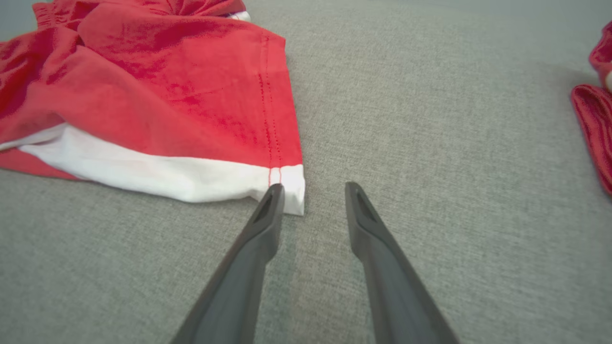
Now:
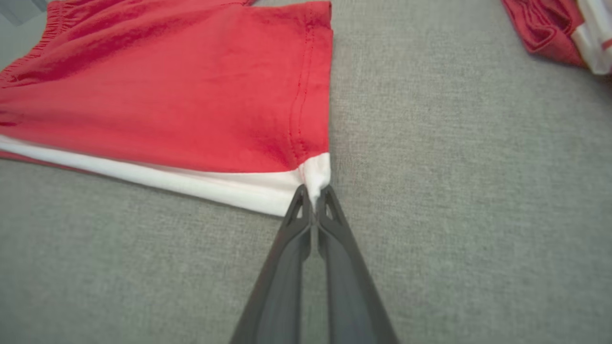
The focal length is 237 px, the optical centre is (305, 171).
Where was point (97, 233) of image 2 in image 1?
[69, 329]
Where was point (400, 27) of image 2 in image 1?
[456, 122]
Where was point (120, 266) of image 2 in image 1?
out of view
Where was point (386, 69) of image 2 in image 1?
[436, 180]
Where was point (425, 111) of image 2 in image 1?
[478, 256]
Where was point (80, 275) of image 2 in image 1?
out of view
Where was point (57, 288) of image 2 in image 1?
out of view
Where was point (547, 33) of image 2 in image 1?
out of view
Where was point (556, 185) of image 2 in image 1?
out of view
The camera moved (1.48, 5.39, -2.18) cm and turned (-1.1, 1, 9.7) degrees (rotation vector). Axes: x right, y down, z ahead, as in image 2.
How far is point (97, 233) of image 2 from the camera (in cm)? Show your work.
Match in image 1: (69, 329)
Lens distortion: too large to triangulate
Depth by eye ≈ 12.1 cm
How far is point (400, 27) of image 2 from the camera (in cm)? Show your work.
Match in image 1: (456, 122)
Lens distortion: small
Corrected for the turn = (456, 122) rotated by (1.1, -1, -9.7) degrees = (440, 93)
Disparity in y = 93 − 27 = 66 px
Pixels from centre = 93 − 171 = -78 px
Depth = (focal length × move down − pixels from centre × move ahead) / disparity = (237 × 5.39 − (-78) × (-2.18)) / 66 = (1277.43 − 170.04) / 66 = 1107.39 / 66 = 16.8 cm
